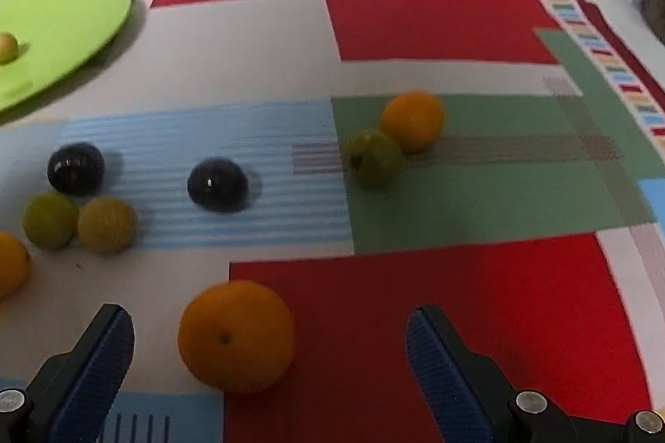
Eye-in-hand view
Would the larger orange located at (x=236, y=334) need a longer hook than the green fruit located at (x=374, y=159) to pull it in to the camera? Return JSON.
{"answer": "no"}
Would turning the camera to the right make the green plate located at (x=61, y=20) drift toward the edge of the frame? Return JSON.
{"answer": "yes"}
Treating the image as a 2D array with row 0 at the bottom, is the green fruit located at (x=374, y=159) in a lower-numbered row than the larger orange located at (x=236, y=334)? Return JSON.
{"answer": "no"}
In a camera frame with z pointing forward, is the z-offset from the larger orange located at (x=236, y=334) to the green fruit located at (x=374, y=159) negative or positive? Return JSON.
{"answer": "positive"}
